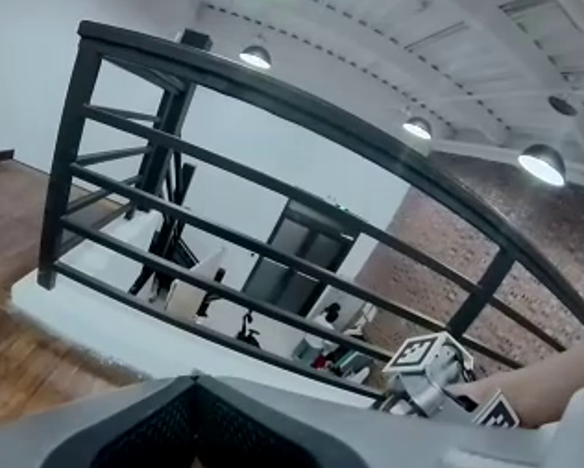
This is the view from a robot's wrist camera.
The distance between the lens and the spot at pixel (446, 167) is 589cm.
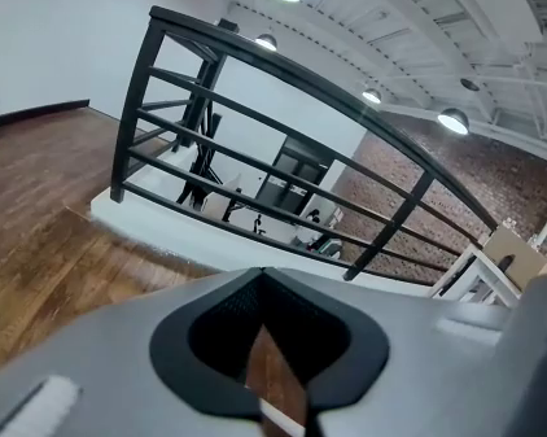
The distance between the lens and the spot at pixel (344, 222) is 608cm.
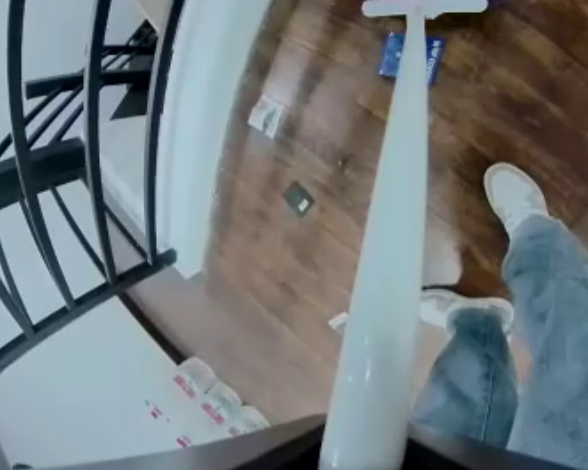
The distance between the lens and the spot at pixel (256, 321) is 120cm.
